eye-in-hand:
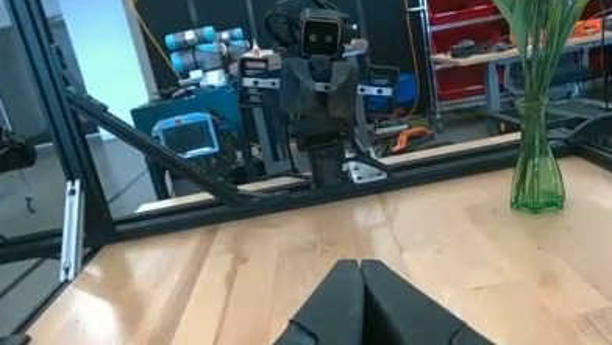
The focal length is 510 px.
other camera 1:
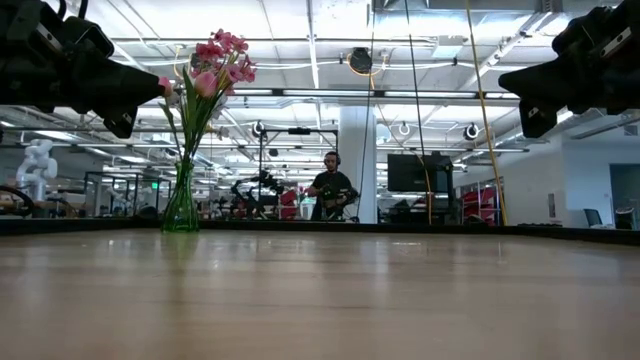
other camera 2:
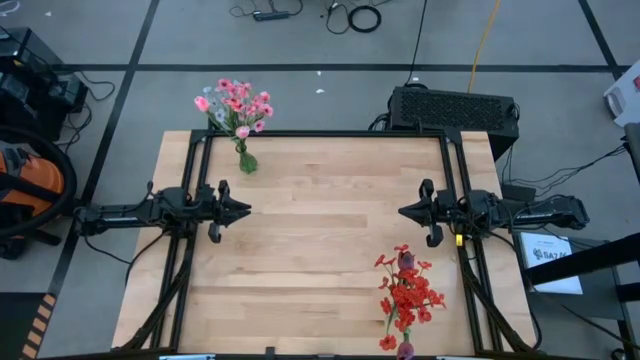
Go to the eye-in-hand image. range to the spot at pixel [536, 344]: 36.4 centimetres.
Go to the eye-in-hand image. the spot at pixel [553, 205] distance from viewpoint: 57.7 centimetres.
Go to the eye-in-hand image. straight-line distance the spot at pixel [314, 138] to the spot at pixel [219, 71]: 214.4 centimetres.
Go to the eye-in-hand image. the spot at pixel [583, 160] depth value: 71.8 centimetres.
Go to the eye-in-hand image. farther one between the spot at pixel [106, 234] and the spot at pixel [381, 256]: The spot at pixel [106, 234].
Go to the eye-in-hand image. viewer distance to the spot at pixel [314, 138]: 73.4 centimetres.
